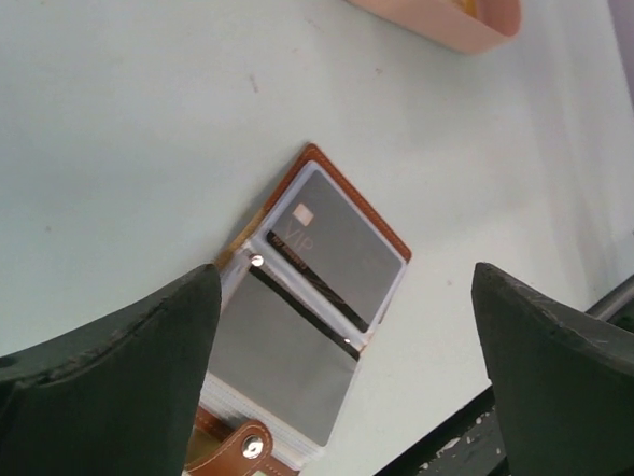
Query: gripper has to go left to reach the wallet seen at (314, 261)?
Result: yes
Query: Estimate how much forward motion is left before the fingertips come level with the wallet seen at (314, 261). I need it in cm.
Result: 6.3 cm along the approach axis.
